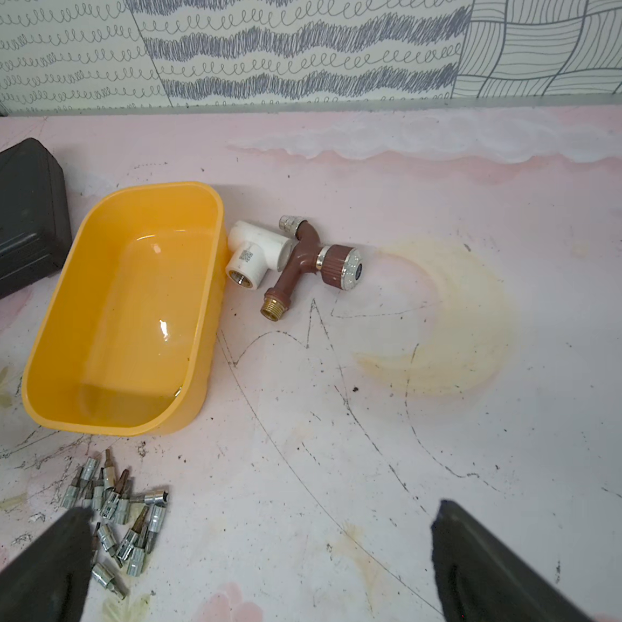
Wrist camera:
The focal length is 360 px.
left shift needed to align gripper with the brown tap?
No.
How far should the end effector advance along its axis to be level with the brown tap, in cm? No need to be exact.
~26 cm.
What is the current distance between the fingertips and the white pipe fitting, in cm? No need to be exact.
~29 cm.
